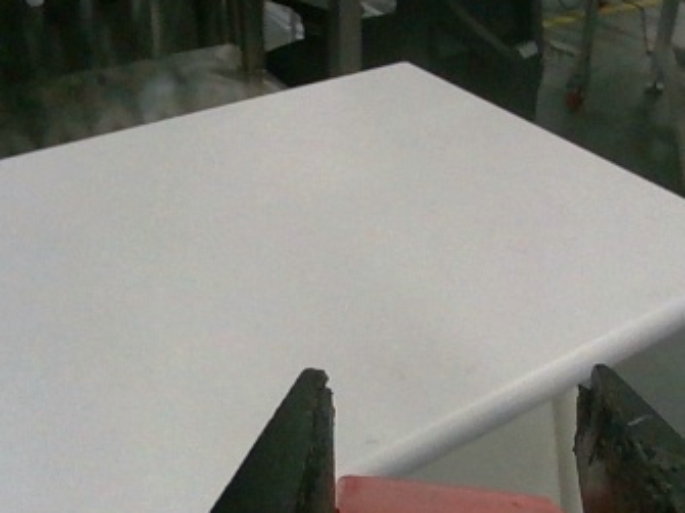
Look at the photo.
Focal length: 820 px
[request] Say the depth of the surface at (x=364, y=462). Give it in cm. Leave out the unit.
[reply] 44
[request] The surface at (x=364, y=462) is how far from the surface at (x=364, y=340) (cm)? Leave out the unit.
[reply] 10
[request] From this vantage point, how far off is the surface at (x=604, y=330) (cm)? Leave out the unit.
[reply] 53
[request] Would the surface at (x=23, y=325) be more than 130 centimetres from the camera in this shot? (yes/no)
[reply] no
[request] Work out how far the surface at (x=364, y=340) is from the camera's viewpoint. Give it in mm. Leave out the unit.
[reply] 526
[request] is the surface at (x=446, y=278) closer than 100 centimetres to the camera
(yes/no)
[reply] yes
